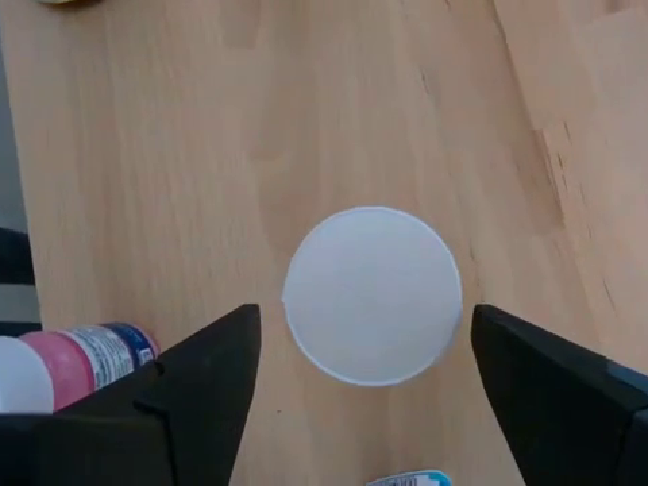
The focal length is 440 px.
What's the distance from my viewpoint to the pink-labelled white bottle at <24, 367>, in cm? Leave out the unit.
12.2
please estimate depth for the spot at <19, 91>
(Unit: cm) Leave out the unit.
21.5
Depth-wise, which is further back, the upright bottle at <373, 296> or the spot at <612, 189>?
spot at <612, 189>
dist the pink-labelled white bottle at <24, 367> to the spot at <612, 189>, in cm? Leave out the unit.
33.6
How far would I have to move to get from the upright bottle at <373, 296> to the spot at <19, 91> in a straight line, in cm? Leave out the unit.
21.3
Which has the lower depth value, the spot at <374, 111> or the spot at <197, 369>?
spot at <197, 369>
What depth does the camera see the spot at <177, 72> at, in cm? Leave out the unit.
19.8
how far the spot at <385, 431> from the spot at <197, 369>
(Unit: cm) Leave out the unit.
11.6
